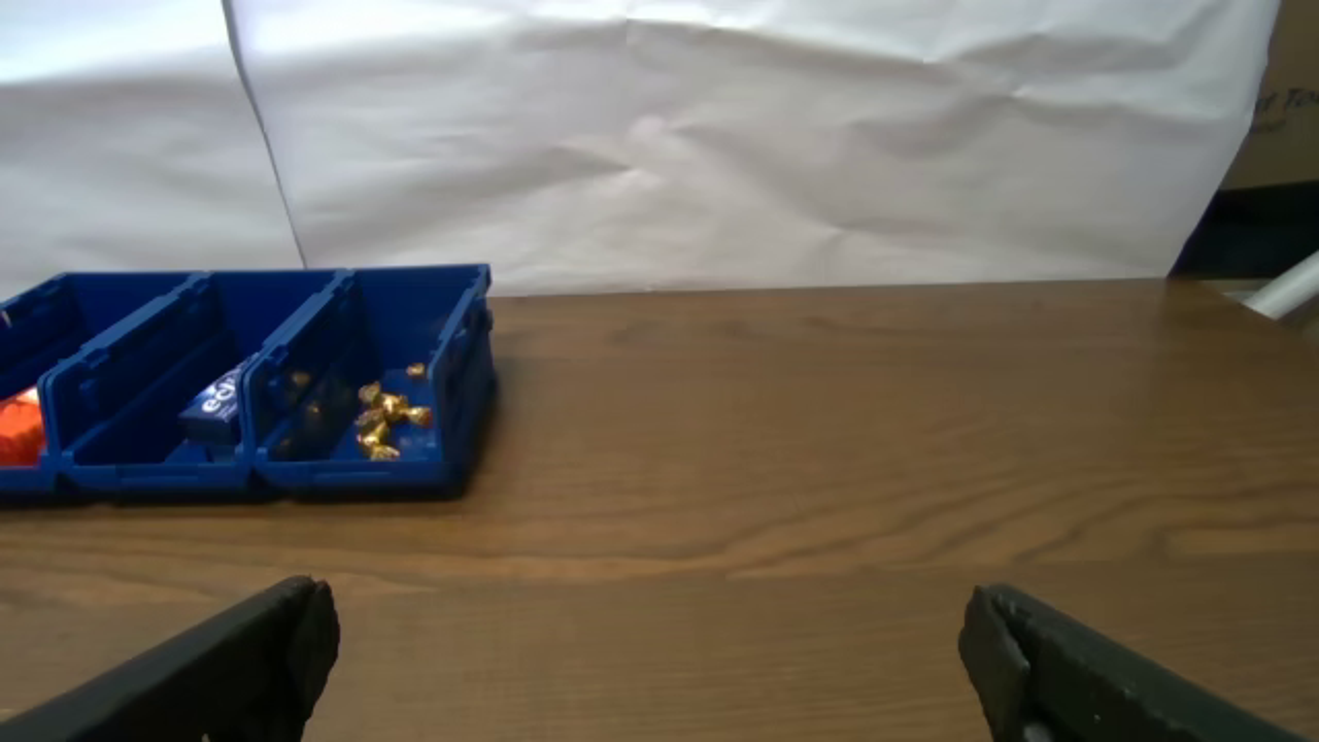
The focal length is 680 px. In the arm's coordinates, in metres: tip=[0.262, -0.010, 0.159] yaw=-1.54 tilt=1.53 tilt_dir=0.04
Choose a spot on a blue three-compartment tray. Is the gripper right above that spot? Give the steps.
Blue three-compartment tray: pixel (120, 341)
Where the gripper would land: below the picture
Offset right in the picture ~ -0.305 m
Offset up in the picture ~ 0.254 m
Picture right, in the arm's axes = (cos(yaw), sin(yaw)) = (cos(-1.54), sin(-1.54)) = (0.031, -1.000)
Picture up, in the arm's axes = (-sin(yaw), cos(yaw)) = (1.000, 0.031)
Move = offset right * picture right + offset up * picture up = -0.305 * (0.031, -1.000) + 0.254 * (1.000, 0.031) = (0.245, 0.313) m
Target = tip + move = (0.262, -0.010) + (0.245, 0.313) = (0.507, 0.303) m
Length of the move = sqrt(0.245**2 + 0.313**2) = 0.397 m
Lined up (within 0.02 m)? 0.397 >= 0.02, so no
